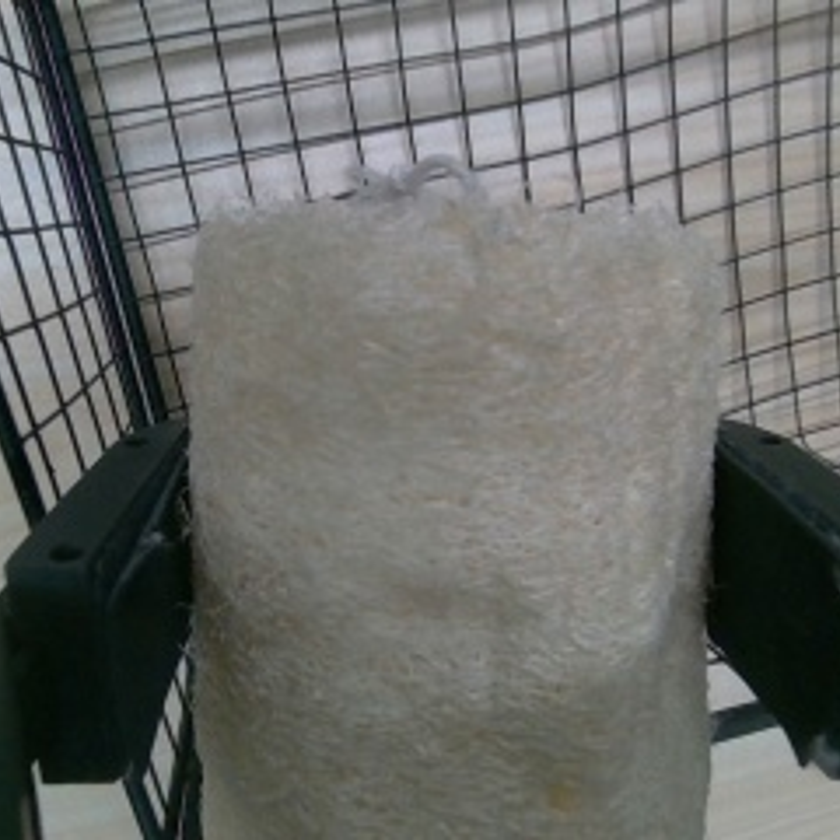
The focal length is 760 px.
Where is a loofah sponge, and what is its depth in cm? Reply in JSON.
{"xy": [456, 355], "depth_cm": 7.0}
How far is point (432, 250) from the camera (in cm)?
6.8
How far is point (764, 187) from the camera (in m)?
0.190
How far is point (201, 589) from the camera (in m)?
0.083
